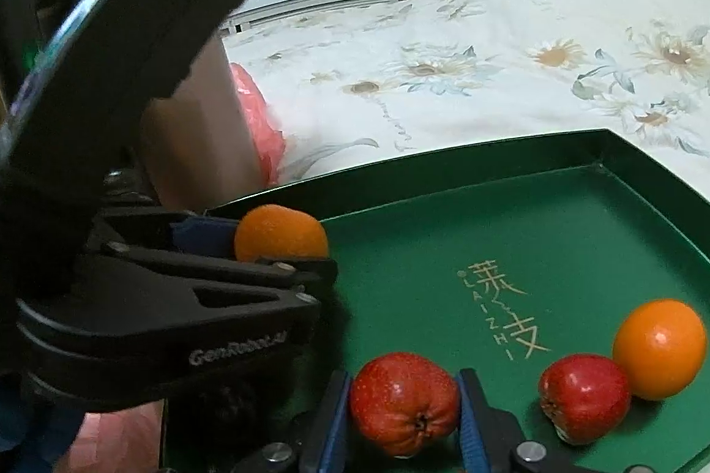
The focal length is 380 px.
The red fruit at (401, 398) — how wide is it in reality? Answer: 0.030 metres
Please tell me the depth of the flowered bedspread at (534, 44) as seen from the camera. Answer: 0.464 metres
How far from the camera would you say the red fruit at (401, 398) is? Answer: 0.099 metres
